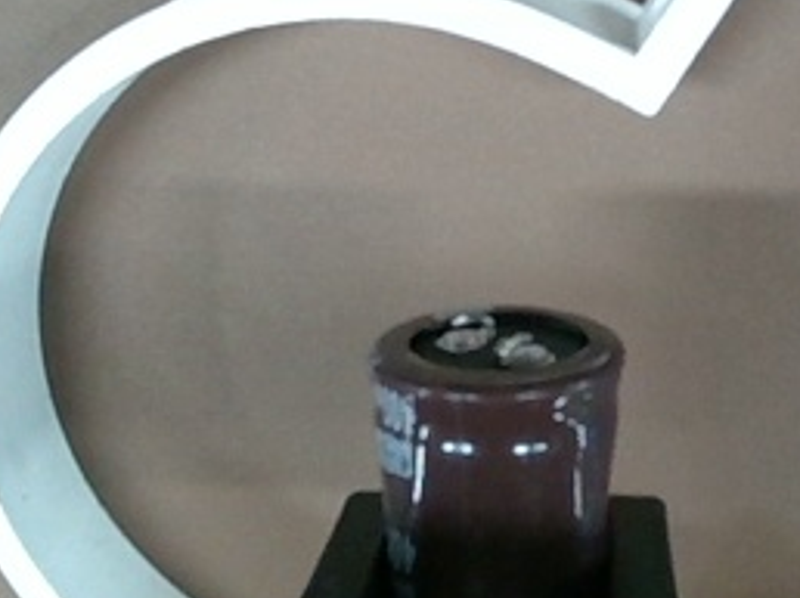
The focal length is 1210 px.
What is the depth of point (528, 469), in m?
0.13
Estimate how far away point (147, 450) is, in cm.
23.8
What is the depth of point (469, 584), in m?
0.13
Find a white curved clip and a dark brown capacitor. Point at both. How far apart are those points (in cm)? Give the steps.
White curved clip: at (41, 202), depth ≈ 21.4 cm
Dark brown capacitor: at (494, 540), depth ≈ 12.9 cm
Difference across the image ≈ 9.3 cm
Depth difference = 21.4 − 12.9 = 8.5 cm
Distance = √(difference across the image² + depth difference²) = √(9.3² + 8.5²) = 12.6 cm
